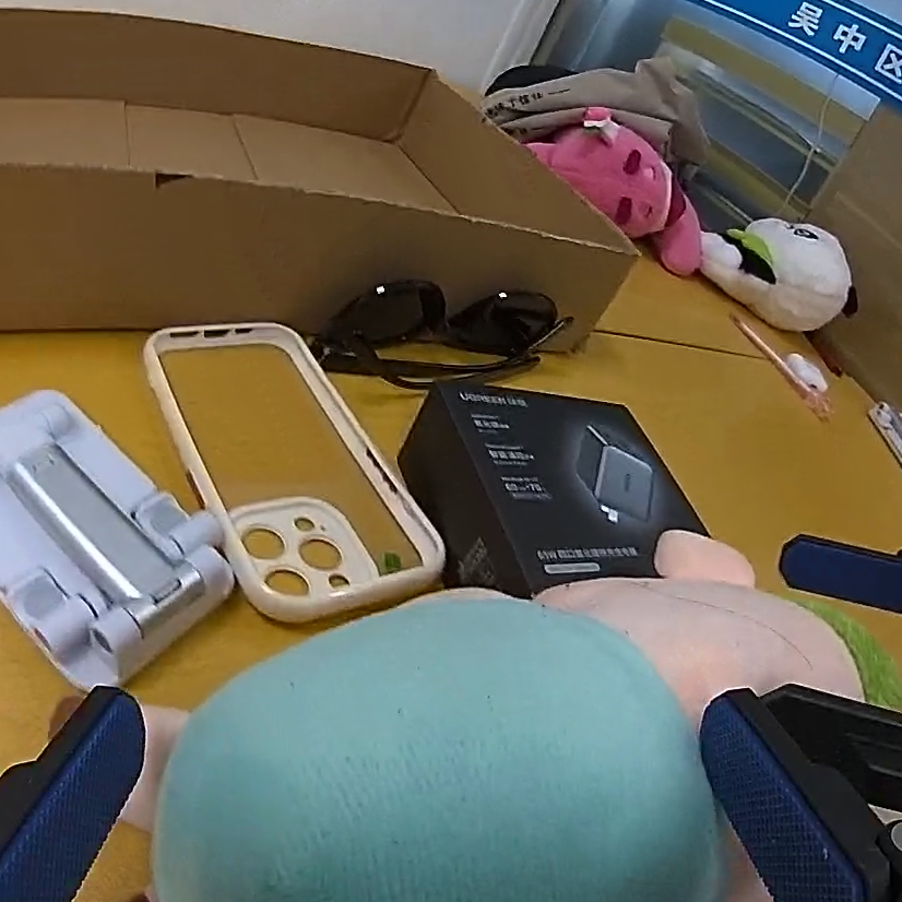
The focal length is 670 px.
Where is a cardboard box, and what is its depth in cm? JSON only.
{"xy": [538, 489], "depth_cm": 21.3}
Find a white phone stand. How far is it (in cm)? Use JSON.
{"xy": [95, 559], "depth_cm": 15.7}
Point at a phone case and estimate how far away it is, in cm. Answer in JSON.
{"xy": [320, 524], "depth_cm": 22.5}
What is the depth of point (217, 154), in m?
0.44
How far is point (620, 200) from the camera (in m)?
0.58
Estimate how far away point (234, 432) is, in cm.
23.9
